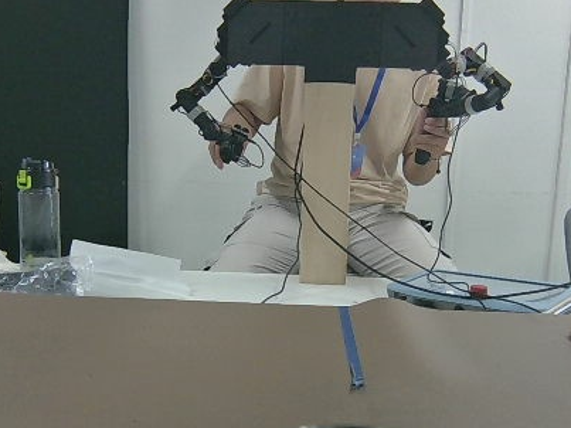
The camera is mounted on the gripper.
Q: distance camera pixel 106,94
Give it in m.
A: 2.465 m.
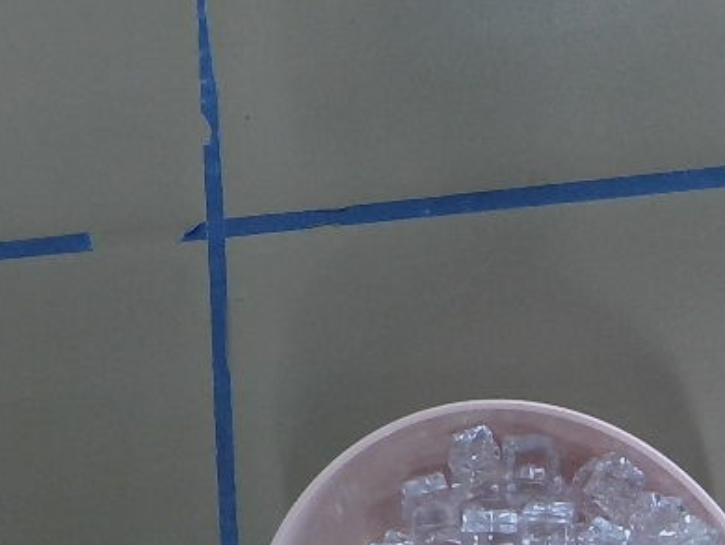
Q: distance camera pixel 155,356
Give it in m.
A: 0.471 m.
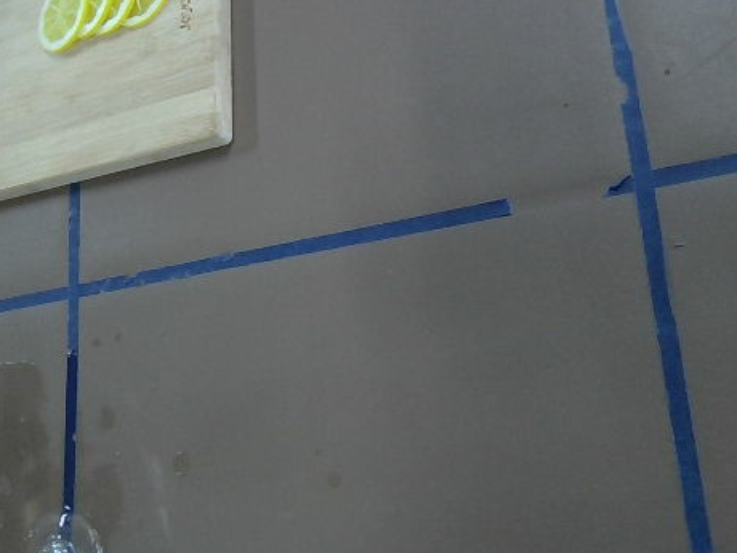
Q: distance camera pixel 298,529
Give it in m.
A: 0.436 m.
